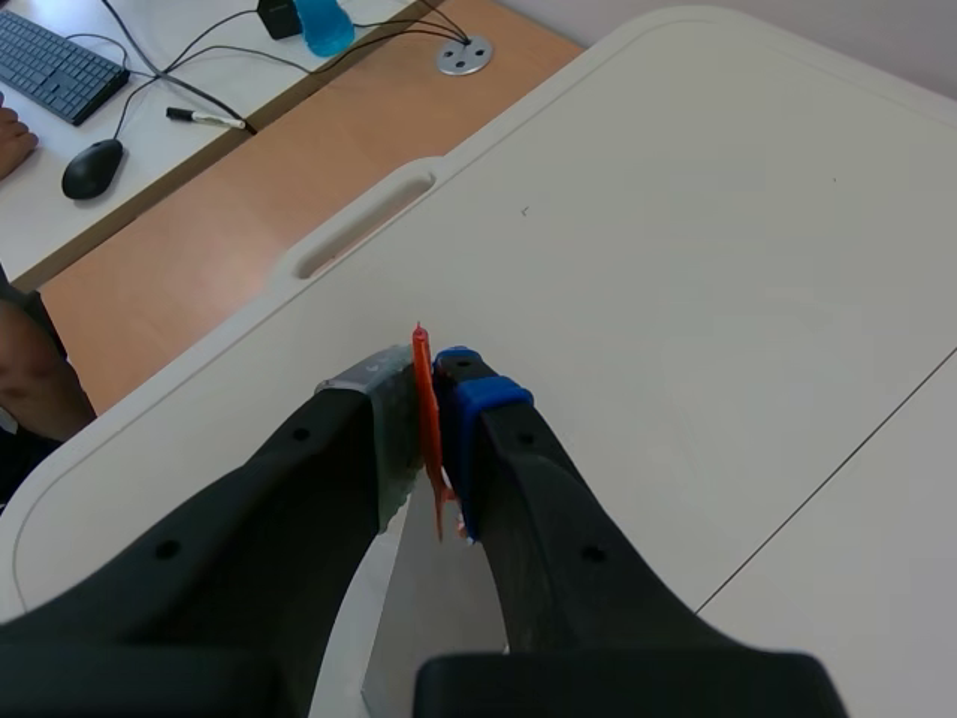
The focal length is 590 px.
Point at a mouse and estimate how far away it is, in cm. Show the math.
Pixel: (91, 171)
Opposite edges: (68, 196), (120, 144)
Apparent size = sqrt((120 - 68)^2 + (196 - 144)^2) = 74 px
Physical size ≈ 9.6 cm
Depth = focal length * physical size / apparent size = 590 * 9.6 / 74 = 76.5 cm
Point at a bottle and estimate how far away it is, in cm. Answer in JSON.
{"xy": [326, 26], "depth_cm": 77.6}
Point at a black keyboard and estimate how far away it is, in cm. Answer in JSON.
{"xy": [48, 68], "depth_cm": 90.1}
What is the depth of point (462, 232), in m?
0.332
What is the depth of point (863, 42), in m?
0.452
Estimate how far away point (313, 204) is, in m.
0.677
